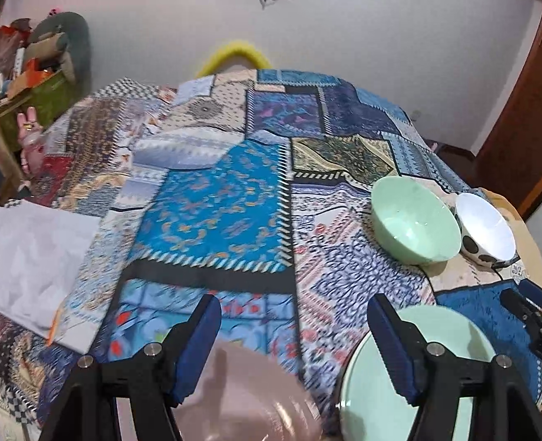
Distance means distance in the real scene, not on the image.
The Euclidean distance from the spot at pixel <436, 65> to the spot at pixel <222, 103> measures 154.5 centimeters.
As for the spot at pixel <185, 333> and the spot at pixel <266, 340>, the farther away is the spot at pixel <266, 340>.
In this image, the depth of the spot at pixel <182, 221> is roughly 30.3 centimeters.
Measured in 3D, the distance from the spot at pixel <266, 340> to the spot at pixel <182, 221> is 17.4 centimeters.
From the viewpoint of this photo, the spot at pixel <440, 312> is 20.8 centimeters away.
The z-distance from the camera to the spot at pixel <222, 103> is 62.4 centimeters.
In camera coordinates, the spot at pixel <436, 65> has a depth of 120.5 centimeters.
